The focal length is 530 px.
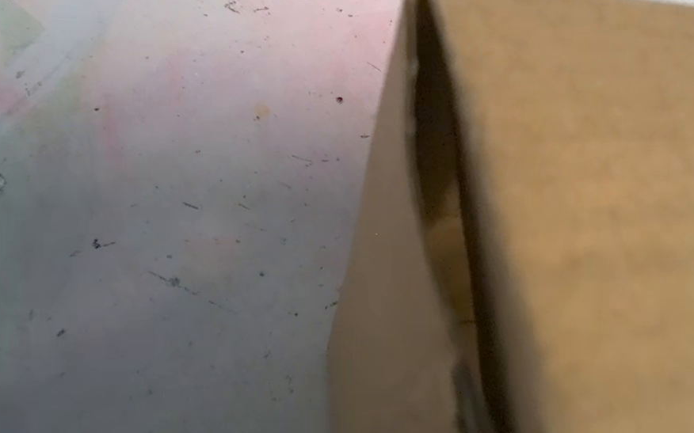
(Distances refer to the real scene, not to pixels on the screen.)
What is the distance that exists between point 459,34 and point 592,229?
24 mm

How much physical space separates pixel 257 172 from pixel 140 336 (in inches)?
2.59

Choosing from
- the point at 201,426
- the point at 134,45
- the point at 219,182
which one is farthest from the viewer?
the point at 134,45

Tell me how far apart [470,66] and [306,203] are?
16.9cm

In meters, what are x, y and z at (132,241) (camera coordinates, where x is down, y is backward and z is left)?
(0.006, -0.206, 0.068)

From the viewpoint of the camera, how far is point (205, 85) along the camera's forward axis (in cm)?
23.8

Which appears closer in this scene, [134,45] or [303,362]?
[303,362]

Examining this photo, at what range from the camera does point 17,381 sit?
185 millimetres

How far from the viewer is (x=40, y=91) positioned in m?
0.227

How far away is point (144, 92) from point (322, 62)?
7.1 cm

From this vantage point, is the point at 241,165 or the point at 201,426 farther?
the point at 241,165

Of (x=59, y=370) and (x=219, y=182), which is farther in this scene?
(x=219, y=182)

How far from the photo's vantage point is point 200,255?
206 mm

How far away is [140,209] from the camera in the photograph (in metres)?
0.211

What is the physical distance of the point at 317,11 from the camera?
10.50 inches

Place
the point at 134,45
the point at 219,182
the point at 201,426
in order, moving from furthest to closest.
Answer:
the point at 134,45 → the point at 219,182 → the point at 201,426

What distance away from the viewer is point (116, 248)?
0.670ft

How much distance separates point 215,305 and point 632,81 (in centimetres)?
16.8

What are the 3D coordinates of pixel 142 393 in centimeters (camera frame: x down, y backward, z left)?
(4.8, -18.6, 5.7)

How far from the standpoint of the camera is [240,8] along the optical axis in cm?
26.0

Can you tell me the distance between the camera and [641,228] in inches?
1.75

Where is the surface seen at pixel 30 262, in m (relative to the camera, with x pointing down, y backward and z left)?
(0.011, -0.200, 0.093)

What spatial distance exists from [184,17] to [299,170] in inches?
3.36
